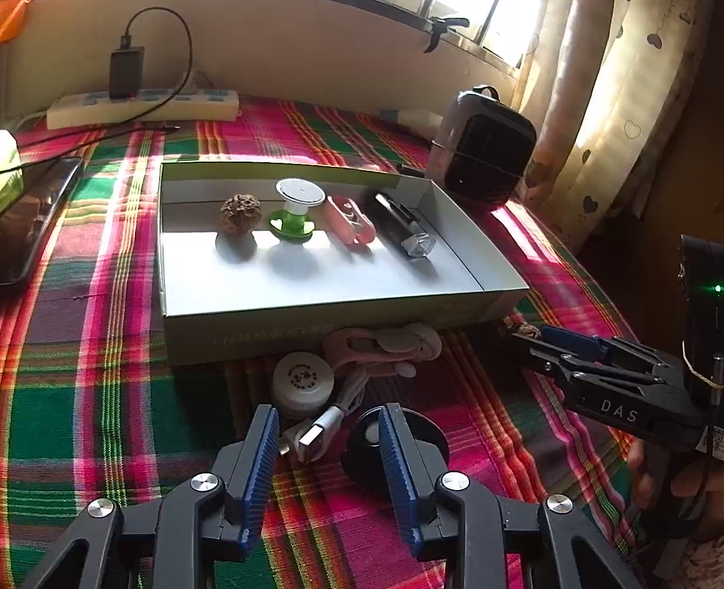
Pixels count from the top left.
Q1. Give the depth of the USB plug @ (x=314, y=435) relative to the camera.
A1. 0.130 metres or so.

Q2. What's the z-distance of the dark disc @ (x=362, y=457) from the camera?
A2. It's about 0.134 metres away.

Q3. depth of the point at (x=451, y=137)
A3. I'd say 0.346 metres.

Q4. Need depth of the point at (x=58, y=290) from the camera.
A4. Roughly 0.148 metres.

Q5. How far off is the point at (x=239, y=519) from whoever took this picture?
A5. It's 0.065 metres away.

